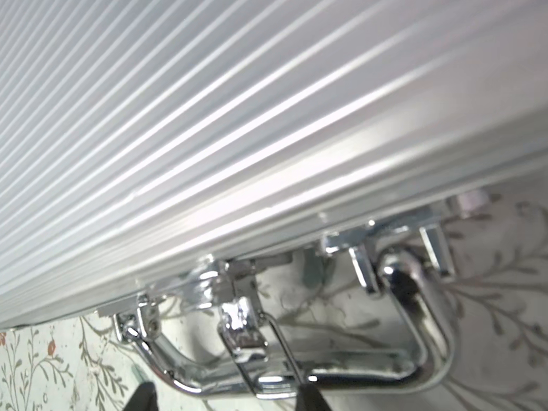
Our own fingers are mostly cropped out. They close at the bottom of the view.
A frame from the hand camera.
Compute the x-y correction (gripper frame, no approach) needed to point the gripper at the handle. right by 4.1 centimetres; up by 0.3 centimetres
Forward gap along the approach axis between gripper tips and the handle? 1.0 centimetres
